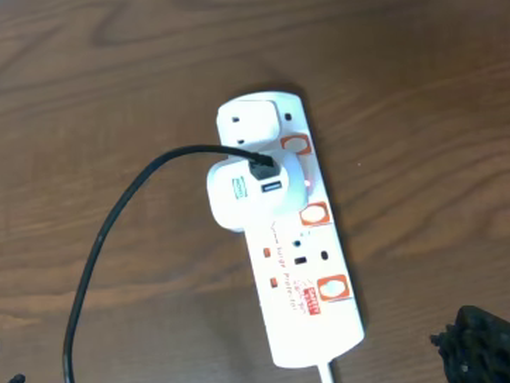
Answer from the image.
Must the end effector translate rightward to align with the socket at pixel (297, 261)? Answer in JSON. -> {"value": true}
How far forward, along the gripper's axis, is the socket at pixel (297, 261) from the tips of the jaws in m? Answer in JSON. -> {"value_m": 0.209}
